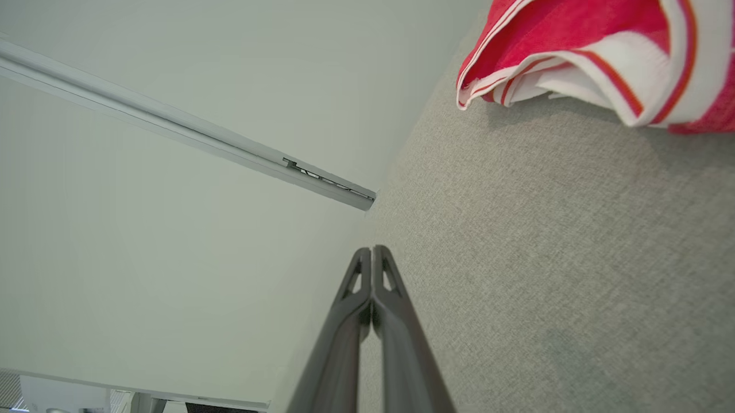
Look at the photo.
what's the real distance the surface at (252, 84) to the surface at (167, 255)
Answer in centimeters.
I'd say 53 cm.
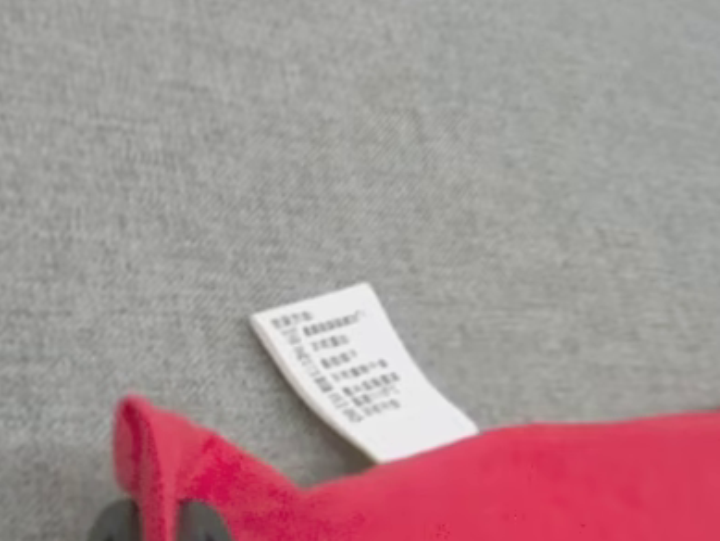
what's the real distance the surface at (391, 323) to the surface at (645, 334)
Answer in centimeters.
I'd say 6 cm.
